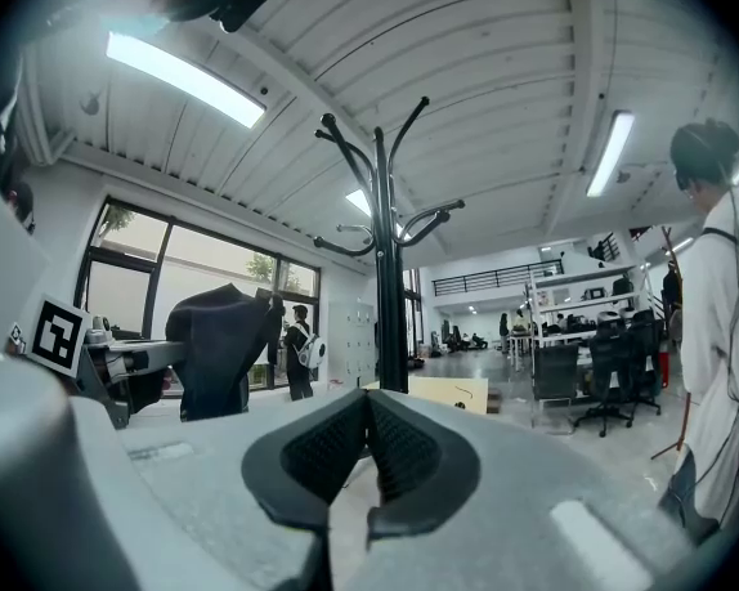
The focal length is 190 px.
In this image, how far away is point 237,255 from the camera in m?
2.523

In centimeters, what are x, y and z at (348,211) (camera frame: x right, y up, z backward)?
(-29.4, 115.8, -254.7)

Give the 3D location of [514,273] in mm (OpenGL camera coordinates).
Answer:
(3755, 561, -4339)

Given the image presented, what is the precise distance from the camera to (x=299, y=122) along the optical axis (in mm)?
1258

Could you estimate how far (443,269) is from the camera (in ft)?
16.692

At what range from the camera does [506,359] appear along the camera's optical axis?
4.307 metres

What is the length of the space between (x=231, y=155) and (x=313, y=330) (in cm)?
301.4

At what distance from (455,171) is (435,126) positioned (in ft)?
2.035

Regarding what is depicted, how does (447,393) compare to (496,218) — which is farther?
(496,218)

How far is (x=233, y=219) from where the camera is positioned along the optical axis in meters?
2.177

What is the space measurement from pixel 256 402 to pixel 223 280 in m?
1.744

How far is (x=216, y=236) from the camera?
2254 mm

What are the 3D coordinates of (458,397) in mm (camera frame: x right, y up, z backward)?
(622, -710, -1196)

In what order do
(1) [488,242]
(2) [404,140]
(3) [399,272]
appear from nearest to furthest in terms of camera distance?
(3) [399,272], (2) [404,140], (1) [488,242]

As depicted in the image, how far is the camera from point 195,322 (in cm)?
16.6

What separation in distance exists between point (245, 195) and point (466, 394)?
3107mm

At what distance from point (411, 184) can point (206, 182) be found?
2439 millimetres

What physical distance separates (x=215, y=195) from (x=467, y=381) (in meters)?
3.524

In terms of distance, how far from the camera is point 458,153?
1.566m

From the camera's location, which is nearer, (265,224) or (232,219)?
(232,219)

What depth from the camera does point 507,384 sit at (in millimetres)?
2995

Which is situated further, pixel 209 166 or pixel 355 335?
pixel 355 335

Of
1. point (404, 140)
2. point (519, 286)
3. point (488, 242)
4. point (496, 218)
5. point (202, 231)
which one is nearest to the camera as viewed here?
point (404, 140)
